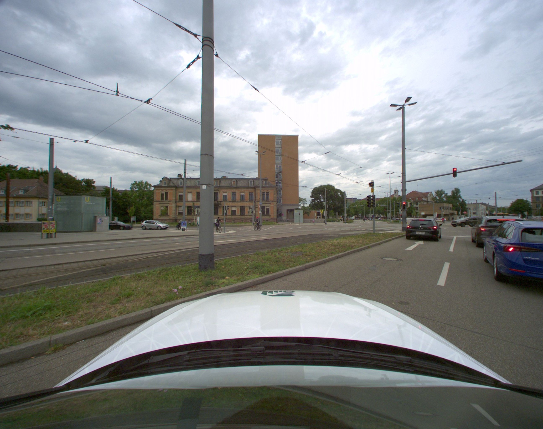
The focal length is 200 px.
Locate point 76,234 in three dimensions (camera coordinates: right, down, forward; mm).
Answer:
(-18937, 1978, 19350)

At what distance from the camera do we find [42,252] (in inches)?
360

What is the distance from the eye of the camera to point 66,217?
74.2 ft

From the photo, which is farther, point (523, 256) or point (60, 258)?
point (60, 258)

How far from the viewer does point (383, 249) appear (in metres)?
9.26

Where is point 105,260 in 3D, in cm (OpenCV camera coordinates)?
(-606, 164, 723)

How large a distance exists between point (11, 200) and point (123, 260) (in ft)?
248

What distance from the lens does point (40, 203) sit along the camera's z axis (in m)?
52.7

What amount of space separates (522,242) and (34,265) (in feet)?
41.5

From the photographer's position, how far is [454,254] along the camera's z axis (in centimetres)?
816

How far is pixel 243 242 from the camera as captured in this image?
39.8ft

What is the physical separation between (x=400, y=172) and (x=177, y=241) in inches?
883

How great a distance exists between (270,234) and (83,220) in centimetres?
2161

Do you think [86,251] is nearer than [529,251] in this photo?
No

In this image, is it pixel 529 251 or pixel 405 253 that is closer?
pixel 529 251

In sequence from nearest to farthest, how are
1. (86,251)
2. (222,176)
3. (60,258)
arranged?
(60,258) < (86,251) < (222,176)

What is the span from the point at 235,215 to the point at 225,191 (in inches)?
305

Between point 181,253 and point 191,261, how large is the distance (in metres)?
2.04

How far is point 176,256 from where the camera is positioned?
7.89 m

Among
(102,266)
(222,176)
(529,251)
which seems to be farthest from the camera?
(222,176)

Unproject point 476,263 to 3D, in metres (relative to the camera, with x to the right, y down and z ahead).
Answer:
(6.50, 1.60, 6.56)

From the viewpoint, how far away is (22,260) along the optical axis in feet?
24.2

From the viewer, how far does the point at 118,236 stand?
17031 millimetres
